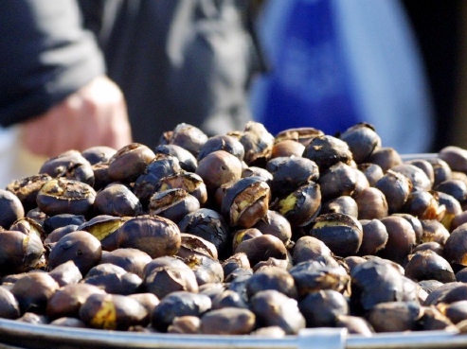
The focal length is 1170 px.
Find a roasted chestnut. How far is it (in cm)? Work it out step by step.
Location: (113, 312)
Endpoints: (80, 309), (147, 314)
Apparent span = sqrt((147 - 80)^2 + (314 - 309)^2) = 67 px
Physical span ≈ 3.0 cm
Distance = focal length * physical span / apparent span = 1170 * 3.0 / 67 = 52.4 cm
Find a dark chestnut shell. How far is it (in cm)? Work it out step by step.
Location: (151, 235)
Endpoints: (116, 230), (181, 239)
Apparent span = sqrt((181 - 116)^2 + (239 - 230)^2) = 66 px
Physical span ≈ 3.2 cm
Distance = focal length * physical span / apparent span = 1170 * 3.2 / 66 = 56.7 cm
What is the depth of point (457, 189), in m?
0.726
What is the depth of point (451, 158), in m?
0.784
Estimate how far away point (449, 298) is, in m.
0.543
